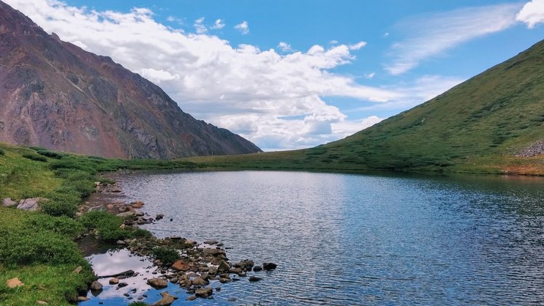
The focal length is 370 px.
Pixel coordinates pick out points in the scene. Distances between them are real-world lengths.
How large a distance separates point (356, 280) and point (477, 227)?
30.3m

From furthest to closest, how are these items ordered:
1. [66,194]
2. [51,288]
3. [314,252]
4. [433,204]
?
1. [433,204]
2. [66,194]
3. [314,252]
4. [51,288]

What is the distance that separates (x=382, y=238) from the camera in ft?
154

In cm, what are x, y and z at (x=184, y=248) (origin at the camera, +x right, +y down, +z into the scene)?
(-955, 1046, 4115)

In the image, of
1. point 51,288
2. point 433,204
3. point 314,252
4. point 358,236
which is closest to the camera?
point 51,288

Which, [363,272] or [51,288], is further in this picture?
[363,272]

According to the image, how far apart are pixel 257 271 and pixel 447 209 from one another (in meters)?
49.2

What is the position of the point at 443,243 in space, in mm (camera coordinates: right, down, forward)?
(20563, 10837, 44461)

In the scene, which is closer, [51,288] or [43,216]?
[51,288]

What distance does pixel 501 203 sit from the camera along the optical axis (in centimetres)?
7307

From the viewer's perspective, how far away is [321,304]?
89.1ft

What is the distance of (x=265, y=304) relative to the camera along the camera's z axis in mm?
26843

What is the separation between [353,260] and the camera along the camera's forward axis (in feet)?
124

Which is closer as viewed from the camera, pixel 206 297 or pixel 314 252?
pixel 206 297

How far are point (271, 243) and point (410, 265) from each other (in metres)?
15.8

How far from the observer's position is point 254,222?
5696 cm

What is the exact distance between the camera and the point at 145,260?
121 feet

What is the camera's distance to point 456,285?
101 ft

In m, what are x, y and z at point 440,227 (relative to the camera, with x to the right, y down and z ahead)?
(24.36, 10.74, 53.61)

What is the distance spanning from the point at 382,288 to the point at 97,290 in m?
22.3

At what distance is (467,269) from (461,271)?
4.09 ft

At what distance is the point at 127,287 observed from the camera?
29.7 metres

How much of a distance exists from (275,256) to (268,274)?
18.5ft
